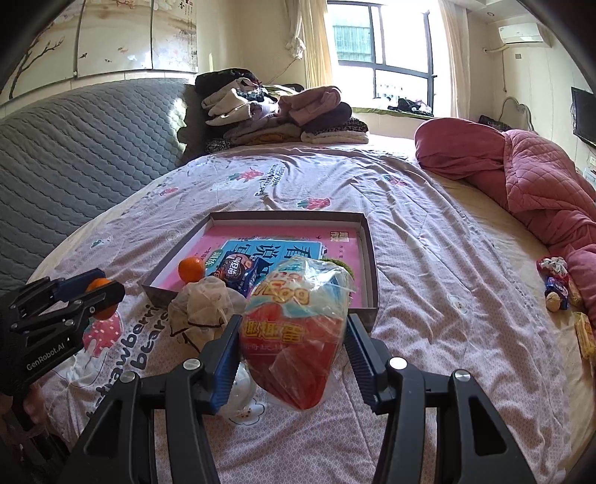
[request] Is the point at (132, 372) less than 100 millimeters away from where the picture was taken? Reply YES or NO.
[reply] YES.
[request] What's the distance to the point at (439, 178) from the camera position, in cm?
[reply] ~64.4 centimeters.
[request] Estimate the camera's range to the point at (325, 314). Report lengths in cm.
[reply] ~9.3 centimeters.
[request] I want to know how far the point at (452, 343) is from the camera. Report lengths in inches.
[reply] ~7.9 inches.
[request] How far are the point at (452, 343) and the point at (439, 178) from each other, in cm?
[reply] ~66.8 centimeters.
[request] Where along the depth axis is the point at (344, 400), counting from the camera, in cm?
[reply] ~17.0 centimeters.
